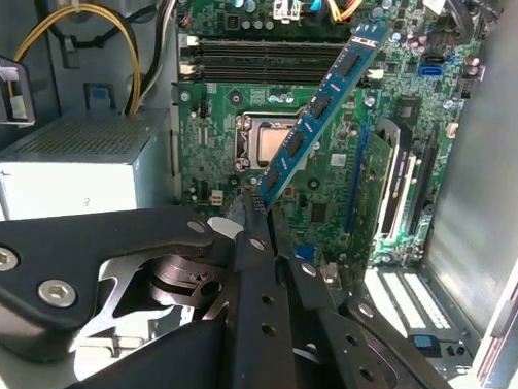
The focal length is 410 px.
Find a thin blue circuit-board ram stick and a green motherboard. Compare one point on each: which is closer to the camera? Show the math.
Thin blue circuit-board ram stick: pixel (355, 57), depth ~ 15.4 cm
Green motherboard: pixel (252, 67), depth ~ 32.9 cm
Depths: 15.4 < 32.9
Closer to the camera: thin blue circuit-board ram stick
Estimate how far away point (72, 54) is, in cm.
34.1
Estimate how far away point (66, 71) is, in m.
0.348
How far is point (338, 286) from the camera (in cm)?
39.6
